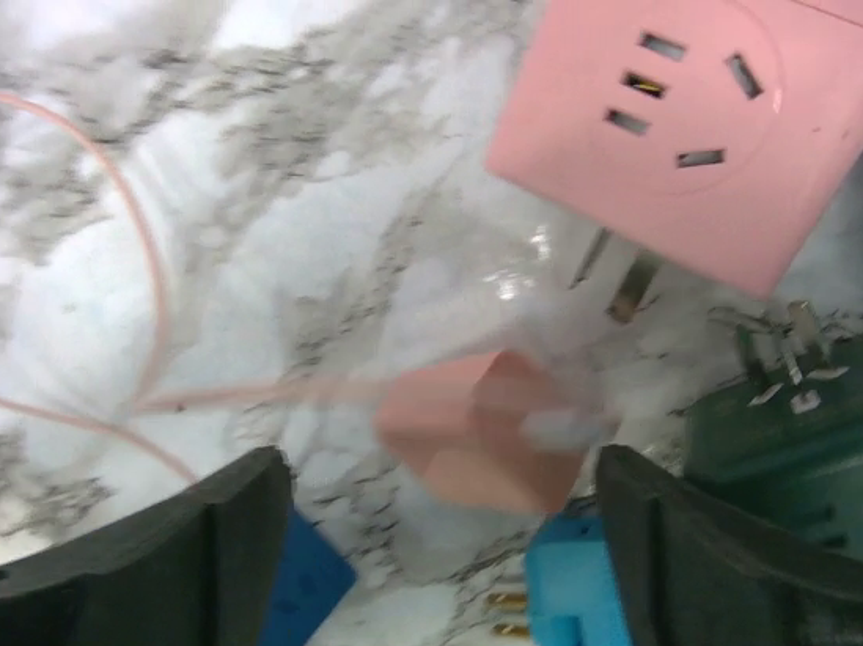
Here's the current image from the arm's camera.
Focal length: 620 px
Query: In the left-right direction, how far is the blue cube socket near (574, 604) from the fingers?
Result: 38 mm to the right, more or less.
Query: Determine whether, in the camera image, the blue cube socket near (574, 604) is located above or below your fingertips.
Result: The blue cube socket near (574, 604) appears below the fingertips in the camera image.
